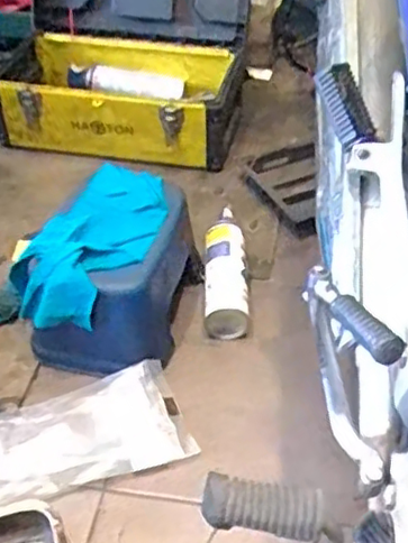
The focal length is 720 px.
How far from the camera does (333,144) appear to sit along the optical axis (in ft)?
2.68

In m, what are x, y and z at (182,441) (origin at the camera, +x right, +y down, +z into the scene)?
(-0.028, 0.228, 0.964)

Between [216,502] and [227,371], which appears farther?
[227,371]

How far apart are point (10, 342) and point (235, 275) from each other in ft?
1.17

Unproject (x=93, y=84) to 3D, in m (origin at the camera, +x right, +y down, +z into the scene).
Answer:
(-0.230, -0.391, 1.515)

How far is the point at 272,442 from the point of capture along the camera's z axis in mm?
967

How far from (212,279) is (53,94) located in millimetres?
513

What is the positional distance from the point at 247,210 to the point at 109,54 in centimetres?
46.9

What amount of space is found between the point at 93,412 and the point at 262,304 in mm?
322

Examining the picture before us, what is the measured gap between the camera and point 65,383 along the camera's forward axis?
1039 millimetres

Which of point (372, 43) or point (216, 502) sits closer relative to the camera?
point (216, 502)

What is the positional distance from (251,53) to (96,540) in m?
1.13

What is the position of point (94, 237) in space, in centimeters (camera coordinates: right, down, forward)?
(-15.5, -4.9, 102.9)

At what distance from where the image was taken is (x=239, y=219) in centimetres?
131.2

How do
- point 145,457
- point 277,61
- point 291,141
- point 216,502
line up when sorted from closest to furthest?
point 216,502
point 145,457
point 291,141
point 277,61

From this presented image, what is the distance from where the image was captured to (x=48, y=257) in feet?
3.22

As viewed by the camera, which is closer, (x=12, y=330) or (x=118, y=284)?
(x=118, y=284)

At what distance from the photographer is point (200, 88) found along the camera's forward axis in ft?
4.92

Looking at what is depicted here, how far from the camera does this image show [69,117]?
4.628 ft

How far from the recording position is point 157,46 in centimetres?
151.2

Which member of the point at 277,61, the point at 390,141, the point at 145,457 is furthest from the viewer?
the point at 277,61

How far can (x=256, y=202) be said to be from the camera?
4.343ft

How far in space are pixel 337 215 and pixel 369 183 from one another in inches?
2.38
